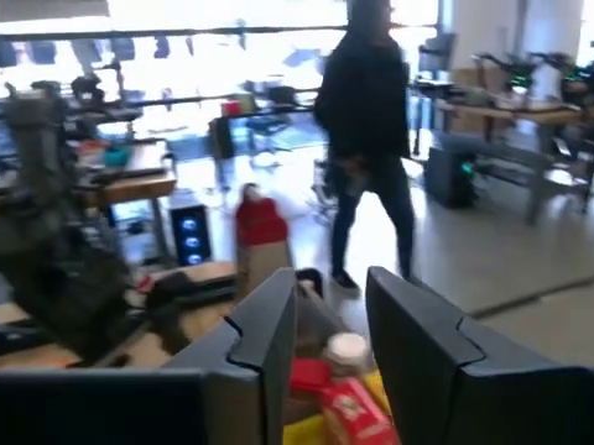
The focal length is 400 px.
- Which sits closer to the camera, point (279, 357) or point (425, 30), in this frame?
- Point (279, 357).
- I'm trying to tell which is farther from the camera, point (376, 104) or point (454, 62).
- Point (454, 62).
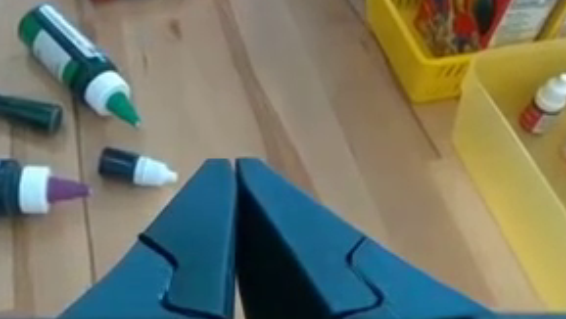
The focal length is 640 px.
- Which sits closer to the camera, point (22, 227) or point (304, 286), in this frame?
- Point (304, 286).
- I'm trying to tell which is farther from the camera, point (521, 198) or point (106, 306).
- Point (521, 198).
